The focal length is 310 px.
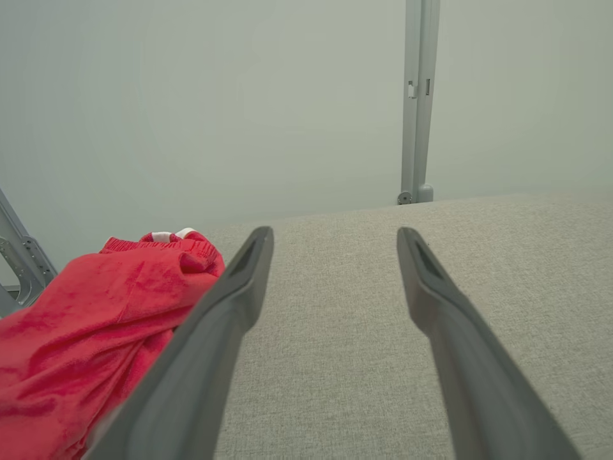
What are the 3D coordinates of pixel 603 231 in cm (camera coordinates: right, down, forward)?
(36.4, 0.2, 35.2)

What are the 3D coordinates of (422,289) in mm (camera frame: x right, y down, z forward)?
(30, 15, 80)

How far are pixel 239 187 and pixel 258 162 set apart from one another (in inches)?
3.15

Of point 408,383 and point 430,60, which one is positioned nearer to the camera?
point 408,383

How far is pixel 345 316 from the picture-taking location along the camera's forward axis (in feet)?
0.97

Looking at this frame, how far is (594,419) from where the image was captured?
7.70 inches

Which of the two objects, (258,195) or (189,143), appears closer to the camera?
(189,143)

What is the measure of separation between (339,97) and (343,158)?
0.454 feet

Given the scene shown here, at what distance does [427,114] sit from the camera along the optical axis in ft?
2.27

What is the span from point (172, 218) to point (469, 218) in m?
0.68

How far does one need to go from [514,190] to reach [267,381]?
2.717 ft

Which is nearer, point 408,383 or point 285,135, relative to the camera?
point 408,383

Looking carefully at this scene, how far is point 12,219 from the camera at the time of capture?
0.79 m

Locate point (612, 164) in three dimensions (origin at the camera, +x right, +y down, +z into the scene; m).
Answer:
(0.816, -0.174, 0.755)

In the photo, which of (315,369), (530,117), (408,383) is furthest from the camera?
(530,117)

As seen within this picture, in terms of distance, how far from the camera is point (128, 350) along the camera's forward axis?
8.58 inches

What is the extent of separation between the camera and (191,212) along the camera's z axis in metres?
0.80

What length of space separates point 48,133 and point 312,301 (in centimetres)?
72.8

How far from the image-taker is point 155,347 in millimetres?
231

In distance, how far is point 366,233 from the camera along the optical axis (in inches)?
16.25

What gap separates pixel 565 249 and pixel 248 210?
2.115 ft

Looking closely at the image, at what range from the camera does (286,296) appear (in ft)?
1.08

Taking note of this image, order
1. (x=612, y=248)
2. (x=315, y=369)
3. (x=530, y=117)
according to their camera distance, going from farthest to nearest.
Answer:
(x=530, y=117) > (x=612, y=248) > (x=315, y=369)
